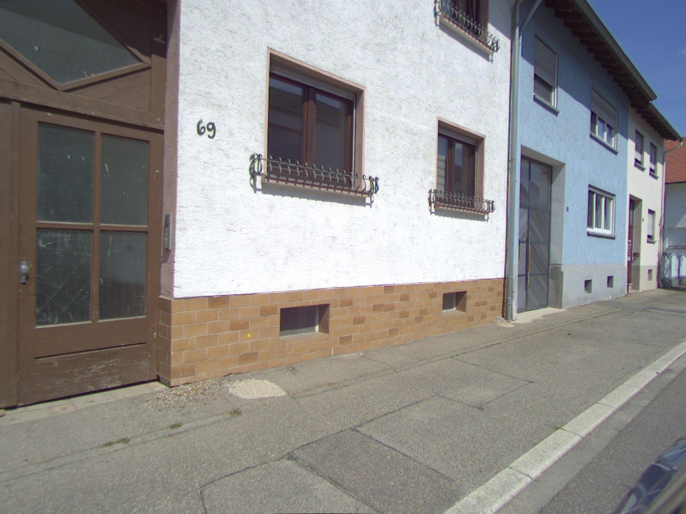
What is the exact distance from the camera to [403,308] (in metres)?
6.38

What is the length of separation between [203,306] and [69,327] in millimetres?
3909

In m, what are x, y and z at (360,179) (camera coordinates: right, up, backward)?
(0.23, 1.01, -5.74)

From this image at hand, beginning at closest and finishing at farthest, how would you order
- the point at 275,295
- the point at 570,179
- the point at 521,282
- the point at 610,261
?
the point at 275,295 < the point at 521,282 < the point at 570,179 < the point at 610,261

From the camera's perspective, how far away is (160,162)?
409cm

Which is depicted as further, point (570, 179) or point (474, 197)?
point (570, 179)

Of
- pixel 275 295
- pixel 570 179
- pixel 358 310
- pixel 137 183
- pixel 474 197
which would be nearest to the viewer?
pixel 137 183

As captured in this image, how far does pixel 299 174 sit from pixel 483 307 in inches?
186

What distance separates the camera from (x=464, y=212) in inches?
295

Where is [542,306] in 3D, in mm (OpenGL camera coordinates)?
(4965, -1175, -10881)

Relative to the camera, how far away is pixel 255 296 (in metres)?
4.56

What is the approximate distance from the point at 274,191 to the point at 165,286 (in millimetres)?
1510

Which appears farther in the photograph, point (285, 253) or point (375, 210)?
point (375, 210)

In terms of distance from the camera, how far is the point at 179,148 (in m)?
3.91

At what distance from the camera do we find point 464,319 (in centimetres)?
763

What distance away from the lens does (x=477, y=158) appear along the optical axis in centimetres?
806

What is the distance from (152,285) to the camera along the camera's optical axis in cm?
410

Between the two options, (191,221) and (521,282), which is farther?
(521,282)

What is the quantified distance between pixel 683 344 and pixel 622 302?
5.61 m

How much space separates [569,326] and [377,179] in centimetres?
532

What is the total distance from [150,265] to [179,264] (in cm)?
33

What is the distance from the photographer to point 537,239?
35.1 ft

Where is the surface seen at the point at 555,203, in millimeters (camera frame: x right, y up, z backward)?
(5456, 1323, -11233)
